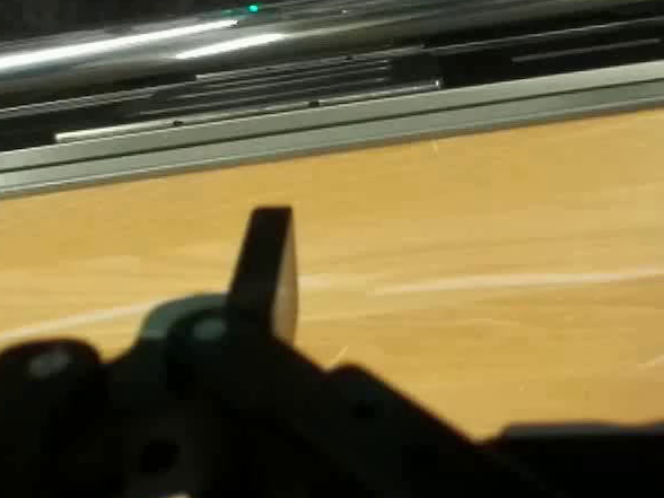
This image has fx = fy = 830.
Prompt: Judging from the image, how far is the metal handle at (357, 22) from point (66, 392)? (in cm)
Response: 28.7 cm

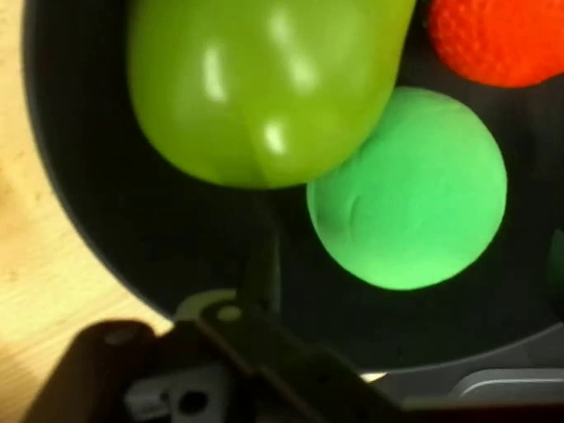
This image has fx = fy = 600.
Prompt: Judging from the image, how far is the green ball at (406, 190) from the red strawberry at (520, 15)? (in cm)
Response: 5.0 cm

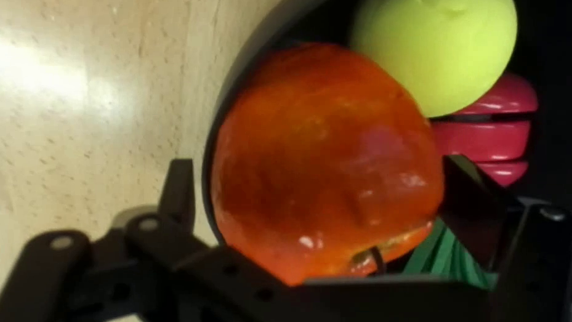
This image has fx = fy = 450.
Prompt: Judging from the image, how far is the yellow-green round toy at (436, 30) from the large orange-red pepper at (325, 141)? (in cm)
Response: 5.4 cm

